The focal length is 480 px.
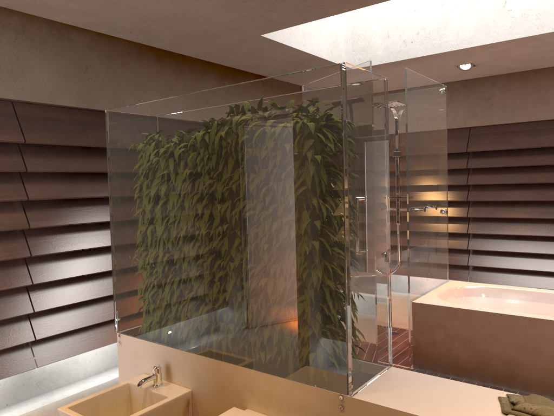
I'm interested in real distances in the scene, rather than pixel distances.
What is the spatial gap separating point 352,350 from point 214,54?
305 cm

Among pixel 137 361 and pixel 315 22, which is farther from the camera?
pixel 315 22

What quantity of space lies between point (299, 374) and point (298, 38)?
2.94 m

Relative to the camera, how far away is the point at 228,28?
3.41m

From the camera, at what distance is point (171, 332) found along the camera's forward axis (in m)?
2.33

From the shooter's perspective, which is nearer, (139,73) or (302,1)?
(302,1)

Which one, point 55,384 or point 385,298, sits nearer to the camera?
point 385,298

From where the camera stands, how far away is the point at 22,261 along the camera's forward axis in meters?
3.24

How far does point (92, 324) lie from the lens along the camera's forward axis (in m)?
3.58

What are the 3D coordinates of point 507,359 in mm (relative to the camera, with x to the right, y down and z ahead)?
(1517, 998, 3154)

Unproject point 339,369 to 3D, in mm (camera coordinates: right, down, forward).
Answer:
(230, 595, 1766)

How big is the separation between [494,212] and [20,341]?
4.80 meters

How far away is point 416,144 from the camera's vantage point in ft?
11.9

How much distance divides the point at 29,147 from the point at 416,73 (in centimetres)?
283

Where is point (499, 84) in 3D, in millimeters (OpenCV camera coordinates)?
(2493, -1378, 5373)

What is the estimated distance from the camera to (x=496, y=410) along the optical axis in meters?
1.61

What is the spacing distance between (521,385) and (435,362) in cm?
56

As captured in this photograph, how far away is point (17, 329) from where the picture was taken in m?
3.19

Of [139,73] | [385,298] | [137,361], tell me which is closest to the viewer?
[385,298]

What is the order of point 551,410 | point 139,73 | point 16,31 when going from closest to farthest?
point 551,410
point 16,31
point 139,73

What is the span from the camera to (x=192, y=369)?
2255 millimetres

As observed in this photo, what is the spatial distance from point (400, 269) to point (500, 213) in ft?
5.54

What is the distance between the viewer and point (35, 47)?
330cm
